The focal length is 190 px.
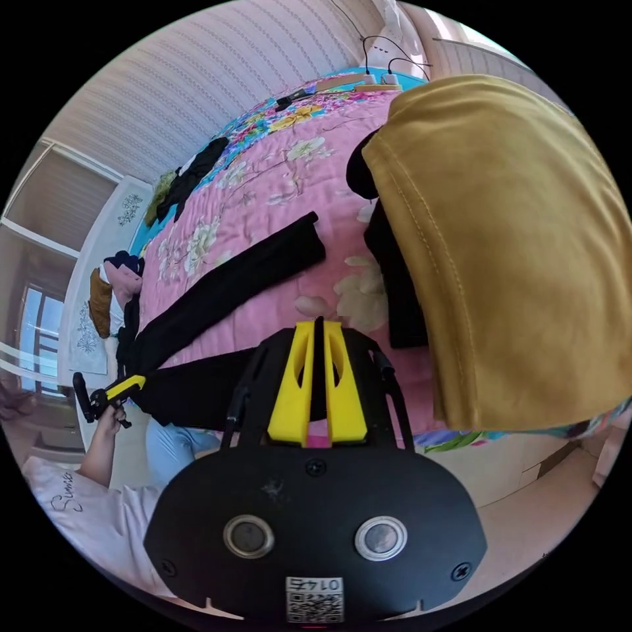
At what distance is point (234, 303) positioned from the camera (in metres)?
0.256

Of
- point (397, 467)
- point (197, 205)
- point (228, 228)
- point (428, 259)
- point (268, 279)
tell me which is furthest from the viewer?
point (197, 205)

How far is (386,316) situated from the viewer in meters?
0.176

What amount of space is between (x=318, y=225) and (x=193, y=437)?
2.352ft

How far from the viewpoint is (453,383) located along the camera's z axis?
7.1 centimetres

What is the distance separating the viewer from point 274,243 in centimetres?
22.5

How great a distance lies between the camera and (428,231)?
0.061m

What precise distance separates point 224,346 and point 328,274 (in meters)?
0.183

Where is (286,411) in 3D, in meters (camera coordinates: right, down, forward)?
(-0.012, 0.033, 0.066)

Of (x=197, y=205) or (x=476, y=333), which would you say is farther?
(x=197, y=205)

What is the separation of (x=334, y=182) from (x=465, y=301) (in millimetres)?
272

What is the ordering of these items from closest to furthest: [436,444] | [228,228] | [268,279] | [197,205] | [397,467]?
1. [397,467]
2. [436,444]
3. [268,279]
4. [228,228]
5. [197,205]

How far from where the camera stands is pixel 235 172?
369mm

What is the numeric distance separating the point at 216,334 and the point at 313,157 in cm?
36.2

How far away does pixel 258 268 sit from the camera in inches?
9.31

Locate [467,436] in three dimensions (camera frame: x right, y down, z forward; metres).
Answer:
(0.166, 0.124, 0.143)

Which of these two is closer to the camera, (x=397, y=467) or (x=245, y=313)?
(x=397, y=467)

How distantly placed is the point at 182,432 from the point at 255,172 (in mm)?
787

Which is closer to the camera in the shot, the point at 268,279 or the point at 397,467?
the point at 397,467

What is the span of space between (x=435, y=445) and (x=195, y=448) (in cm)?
69.7

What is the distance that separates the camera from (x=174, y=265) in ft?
1.404

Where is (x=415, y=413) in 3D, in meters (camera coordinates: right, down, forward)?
(0.093, 0.085, 0.153)

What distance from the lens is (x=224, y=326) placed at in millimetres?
264
